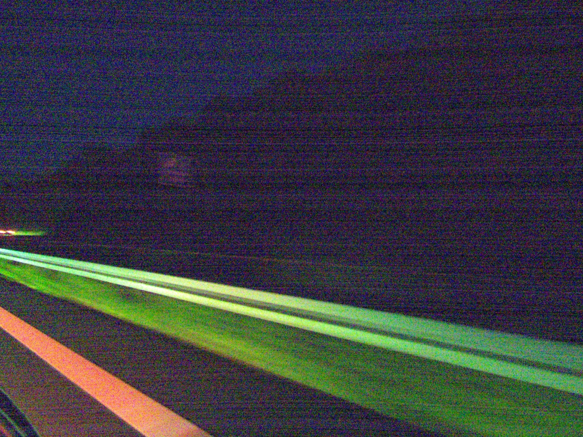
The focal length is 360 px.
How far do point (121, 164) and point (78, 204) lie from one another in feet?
42.3

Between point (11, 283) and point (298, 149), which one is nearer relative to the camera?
point (11, 283)

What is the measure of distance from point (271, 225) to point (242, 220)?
4.33 m

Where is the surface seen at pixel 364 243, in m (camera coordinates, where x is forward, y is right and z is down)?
(27.85, 5.60, 1.88)

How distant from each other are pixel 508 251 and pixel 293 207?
19.0 m

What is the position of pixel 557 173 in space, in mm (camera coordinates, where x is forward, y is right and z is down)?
(22354, 16197, -2638)

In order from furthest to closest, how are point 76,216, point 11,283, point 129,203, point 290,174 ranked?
point 76,216 > point 129,203 > point 290,174 > point 11,283

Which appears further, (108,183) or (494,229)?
(108,183)

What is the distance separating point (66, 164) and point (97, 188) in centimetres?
2200

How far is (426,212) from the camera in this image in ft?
86.6

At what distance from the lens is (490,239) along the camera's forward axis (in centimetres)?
2339

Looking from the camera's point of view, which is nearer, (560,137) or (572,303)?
(572,303)

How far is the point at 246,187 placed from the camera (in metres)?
40.1

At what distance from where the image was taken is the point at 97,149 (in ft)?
223

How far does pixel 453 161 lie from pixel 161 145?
34.7 meters

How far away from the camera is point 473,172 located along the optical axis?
24527 mm

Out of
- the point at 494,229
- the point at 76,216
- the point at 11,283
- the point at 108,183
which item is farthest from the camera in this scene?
the point at 76,216

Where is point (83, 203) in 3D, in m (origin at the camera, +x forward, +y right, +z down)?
(67.21, -38.65, -2.68)

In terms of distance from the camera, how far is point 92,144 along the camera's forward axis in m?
66.8

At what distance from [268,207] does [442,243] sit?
17.7 m

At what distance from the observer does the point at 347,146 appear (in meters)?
28.7

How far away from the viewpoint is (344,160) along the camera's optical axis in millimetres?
30011

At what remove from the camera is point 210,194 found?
1552 inches
